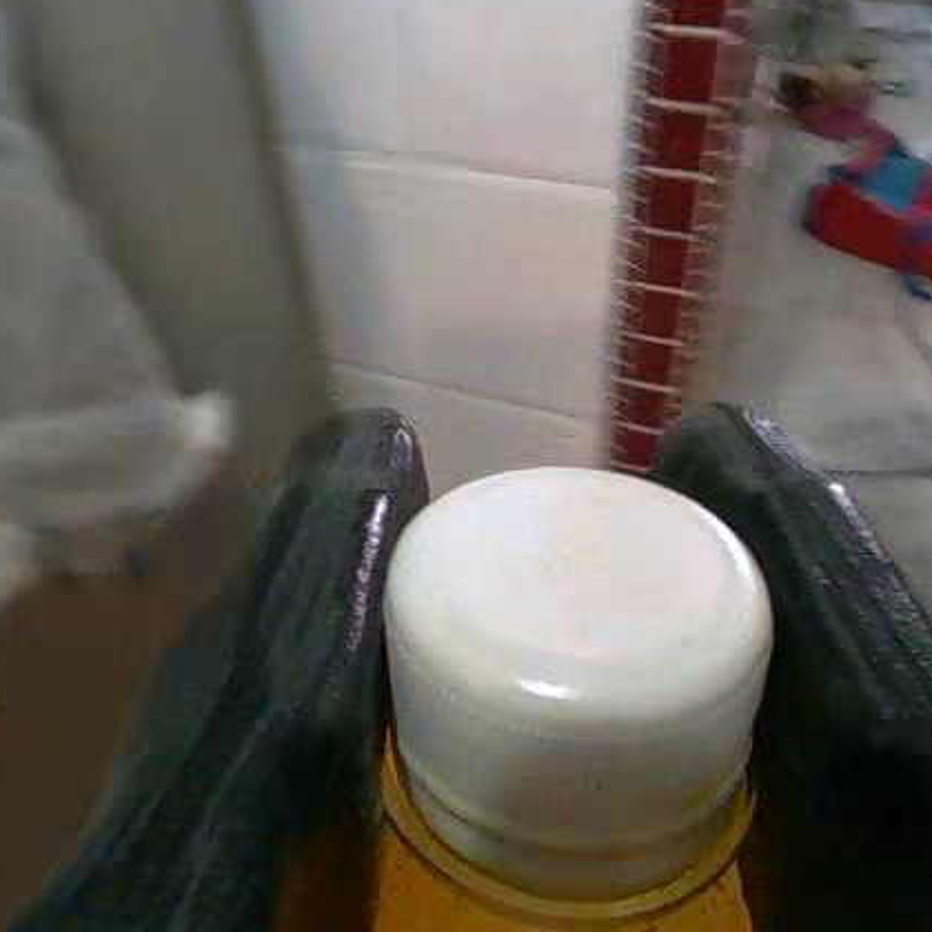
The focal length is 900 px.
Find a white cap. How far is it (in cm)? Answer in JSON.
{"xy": [578, 644], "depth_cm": 6.0}
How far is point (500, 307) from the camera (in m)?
0.747
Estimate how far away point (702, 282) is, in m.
0.660
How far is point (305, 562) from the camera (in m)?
0.065
